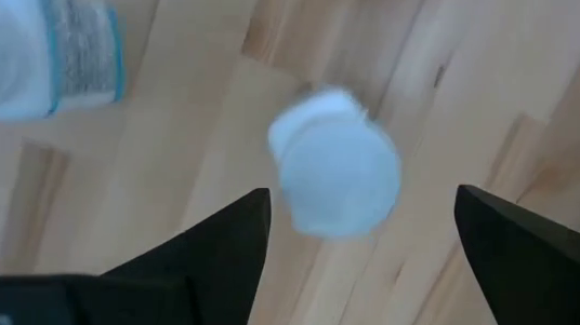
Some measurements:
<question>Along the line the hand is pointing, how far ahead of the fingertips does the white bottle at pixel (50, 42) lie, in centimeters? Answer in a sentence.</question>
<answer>To be level with the white bottle at pixel (50, 42), the gripper must still advance 2.7 centimeters.</answer>
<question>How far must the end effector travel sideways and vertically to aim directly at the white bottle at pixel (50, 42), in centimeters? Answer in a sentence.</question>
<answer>In the plane at right angles to the fingers, the tool must move to align with the white bottle at pixel (50, 42) by 10.6 centimeters left and 4.6 centimeters up.</answer>
